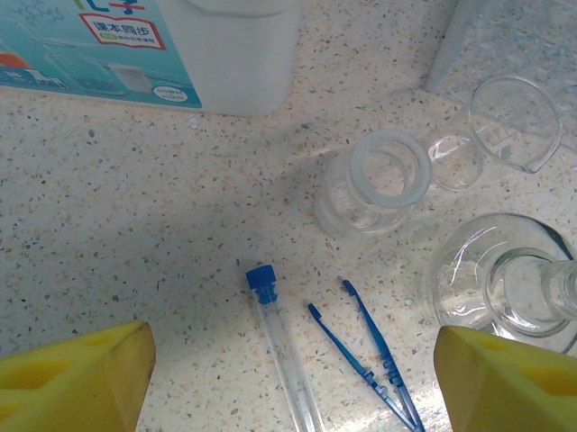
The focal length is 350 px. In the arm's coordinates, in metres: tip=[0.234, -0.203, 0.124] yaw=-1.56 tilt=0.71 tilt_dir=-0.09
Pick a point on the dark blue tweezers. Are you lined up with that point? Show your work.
Dark blue tweezers: at (387, 361)
Where the gripper would land if lowered vertically: (277, 320)
Gap right in the image ≈ 0.062 m
Gap up in the image ≈ -0.022 m
Image right, in the arm's axes = (cos(yaw), sin(yaw)) = (cos(-1.56), sin(-1.56)) = (0.011, -1.000)
Image up, in the arm's axes = (-sin(yaw), cos(yaw)) = (1.000, 0.011)
Move = gap right * image right + gap up * image up = 0.062 * (0.011, -1.000) + (-0.022) * (1.000, 0.011) = (-0.021, -0.062) m
Target = tip + move = (0.234, -0.203) + (-0.021, -0.062) = (0.213, -0.265) m
Length of the move = sqrt((-0.021)^2 + (-0.062)^2) = 0.065 m
Lined up (within 0.02 m)? 0.065 >= 0.02, so no
